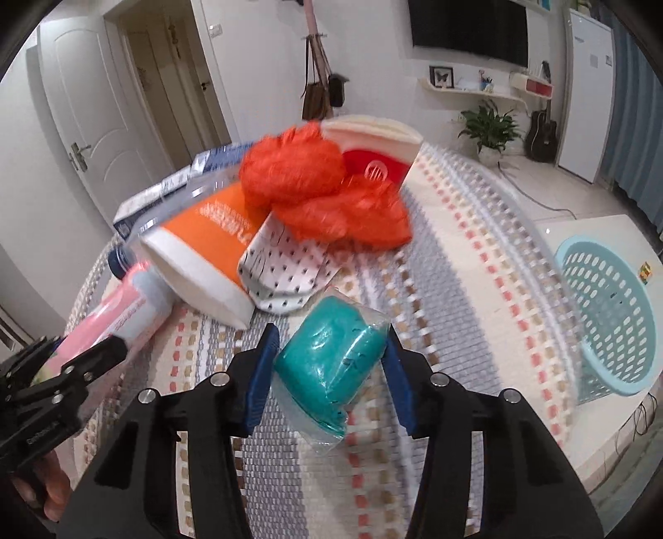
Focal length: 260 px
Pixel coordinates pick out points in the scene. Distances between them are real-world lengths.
The straight-line distance between the point at (430, 130) and the point at (376, 62) is 67.0 cm.
Of the point at (312, 346) and the point at (289, 289), the camera is farther from the point at (289, 289).
The point at (482, 205) has a depth from the camera of 20.8 cm.
